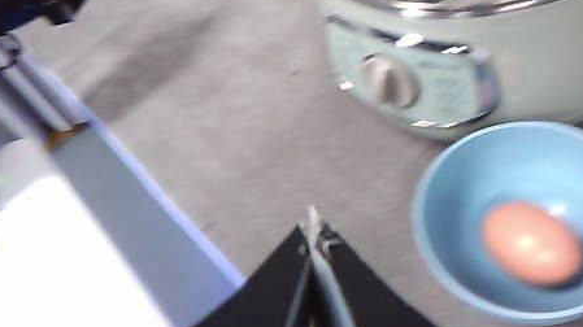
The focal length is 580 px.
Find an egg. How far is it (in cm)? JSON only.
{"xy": [530, 243], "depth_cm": 33.3}
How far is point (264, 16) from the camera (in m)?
0.58
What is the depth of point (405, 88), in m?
0.36
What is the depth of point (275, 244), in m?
0.42
